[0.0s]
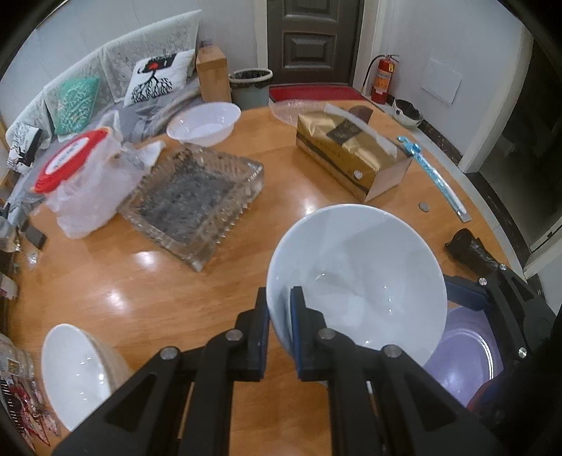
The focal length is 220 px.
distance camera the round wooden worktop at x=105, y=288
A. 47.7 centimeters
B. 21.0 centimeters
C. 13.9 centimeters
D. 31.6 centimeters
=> B. 21.0 centimeters
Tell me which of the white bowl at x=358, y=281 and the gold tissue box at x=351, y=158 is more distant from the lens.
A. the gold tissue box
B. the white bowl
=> A. the gold tissue box
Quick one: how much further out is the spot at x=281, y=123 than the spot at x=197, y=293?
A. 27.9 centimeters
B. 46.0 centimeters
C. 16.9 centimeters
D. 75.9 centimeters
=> C. 16.9 centimeters
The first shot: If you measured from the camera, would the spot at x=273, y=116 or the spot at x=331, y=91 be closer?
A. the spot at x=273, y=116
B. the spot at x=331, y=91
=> A. the spot at x=273, y=116
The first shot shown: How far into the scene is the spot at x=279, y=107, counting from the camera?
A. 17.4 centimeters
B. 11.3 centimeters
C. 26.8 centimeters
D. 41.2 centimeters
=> D. 41.2 centimeters
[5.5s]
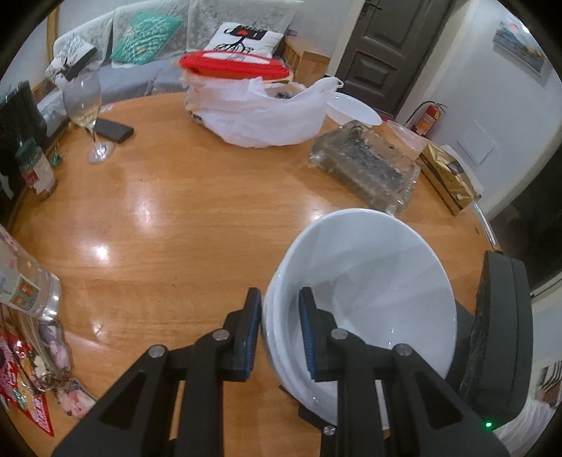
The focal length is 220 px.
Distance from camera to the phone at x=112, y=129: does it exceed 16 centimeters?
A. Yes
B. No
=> A. Yes
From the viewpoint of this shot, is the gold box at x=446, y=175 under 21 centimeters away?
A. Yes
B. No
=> B. No
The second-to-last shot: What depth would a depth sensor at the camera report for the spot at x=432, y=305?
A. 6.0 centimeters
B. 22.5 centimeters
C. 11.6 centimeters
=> C. 11.6 centimeters
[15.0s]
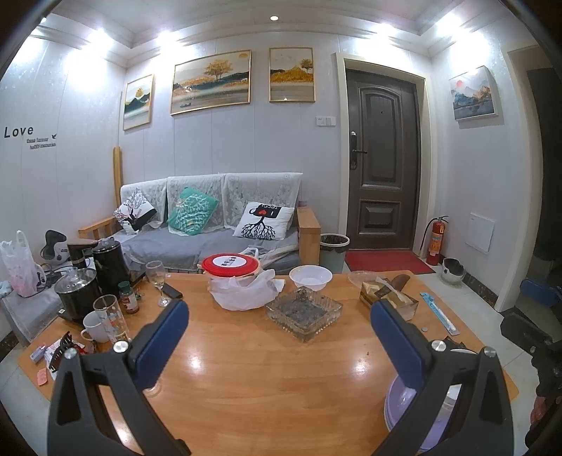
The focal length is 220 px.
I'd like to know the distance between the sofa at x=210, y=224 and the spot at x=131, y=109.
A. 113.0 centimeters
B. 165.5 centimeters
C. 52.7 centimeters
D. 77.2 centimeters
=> B. 165.5 centimeters
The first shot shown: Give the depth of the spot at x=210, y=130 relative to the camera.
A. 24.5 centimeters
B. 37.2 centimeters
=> B. 37.2 centimeters
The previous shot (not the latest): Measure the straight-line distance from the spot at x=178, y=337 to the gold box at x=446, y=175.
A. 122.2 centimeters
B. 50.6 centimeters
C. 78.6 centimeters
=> B. 50.6 centimeters
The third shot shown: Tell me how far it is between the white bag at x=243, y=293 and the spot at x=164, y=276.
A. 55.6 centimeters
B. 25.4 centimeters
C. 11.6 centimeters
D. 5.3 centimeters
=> B. 25.4 centimeters
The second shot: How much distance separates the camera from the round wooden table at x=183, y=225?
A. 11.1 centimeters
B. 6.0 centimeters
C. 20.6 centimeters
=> C. 20.6 centimeters
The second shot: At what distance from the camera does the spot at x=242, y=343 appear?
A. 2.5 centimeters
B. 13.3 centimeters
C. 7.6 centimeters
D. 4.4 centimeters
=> C. 7.6 centimeters
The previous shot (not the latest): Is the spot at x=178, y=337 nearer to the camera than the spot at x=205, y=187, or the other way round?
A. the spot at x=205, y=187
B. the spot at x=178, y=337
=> B. the spot at x=178, y=337
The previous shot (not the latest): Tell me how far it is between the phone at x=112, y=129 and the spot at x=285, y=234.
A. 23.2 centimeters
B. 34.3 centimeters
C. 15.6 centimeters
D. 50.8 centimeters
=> B. 34.3 centimeters
